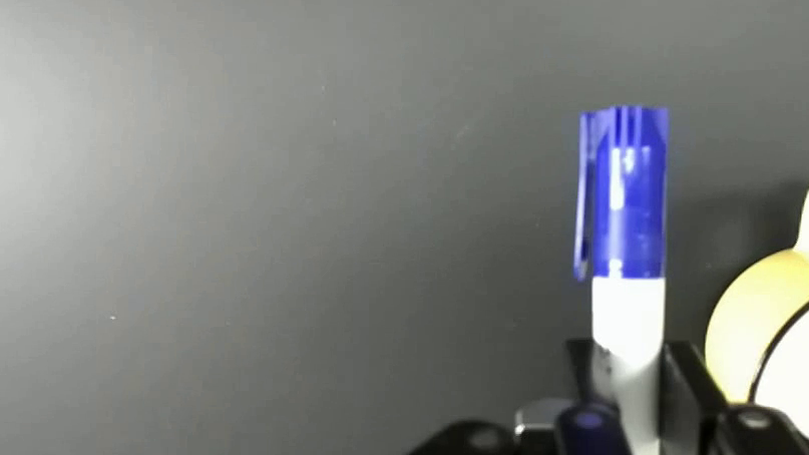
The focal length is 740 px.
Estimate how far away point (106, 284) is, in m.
0.328
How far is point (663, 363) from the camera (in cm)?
16.2
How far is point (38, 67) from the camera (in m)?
0.308
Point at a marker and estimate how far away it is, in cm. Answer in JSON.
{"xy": [620, 241], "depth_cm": 15.7}
